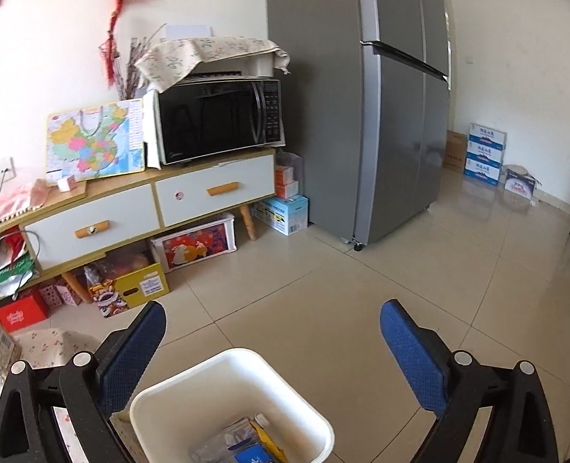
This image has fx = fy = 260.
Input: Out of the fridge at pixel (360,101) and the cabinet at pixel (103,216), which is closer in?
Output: The cabinet is the nearer one.
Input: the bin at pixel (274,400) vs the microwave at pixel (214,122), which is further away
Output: The microwave is more distant.
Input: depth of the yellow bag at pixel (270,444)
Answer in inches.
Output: About 14.6 inches.
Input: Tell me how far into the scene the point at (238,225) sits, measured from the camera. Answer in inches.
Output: Somewhere near 46.9 inches.
